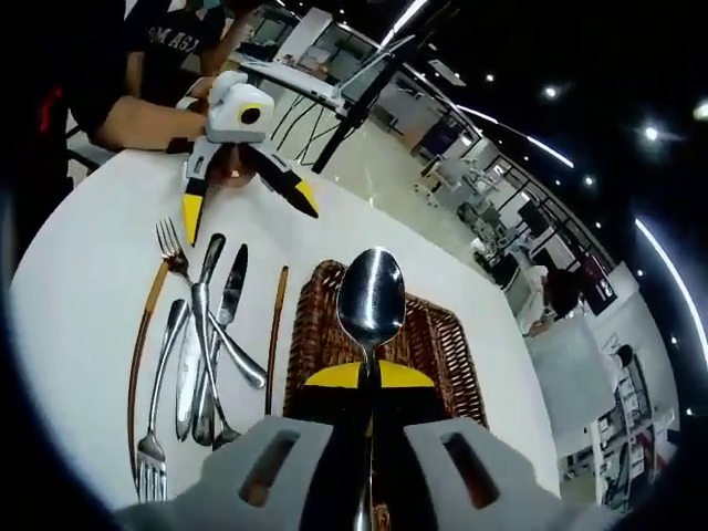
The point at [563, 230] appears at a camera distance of 122.8 inches.
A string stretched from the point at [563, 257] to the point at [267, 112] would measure 181.7 inches.
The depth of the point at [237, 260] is 9.4 inches.
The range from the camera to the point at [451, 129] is 162.1 inches.
